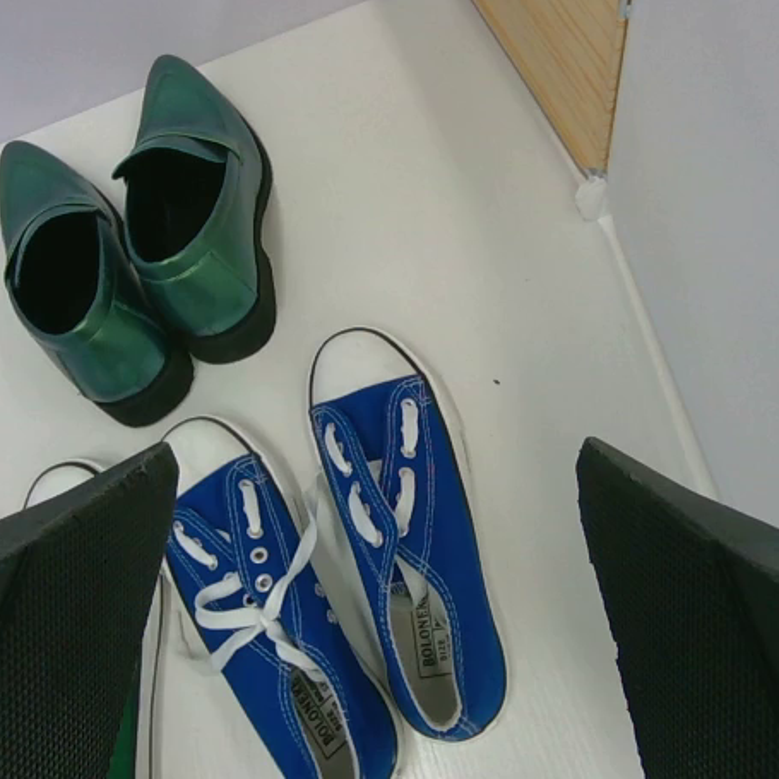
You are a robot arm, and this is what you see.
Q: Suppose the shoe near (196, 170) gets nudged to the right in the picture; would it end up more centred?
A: yes
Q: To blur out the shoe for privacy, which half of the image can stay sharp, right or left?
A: right
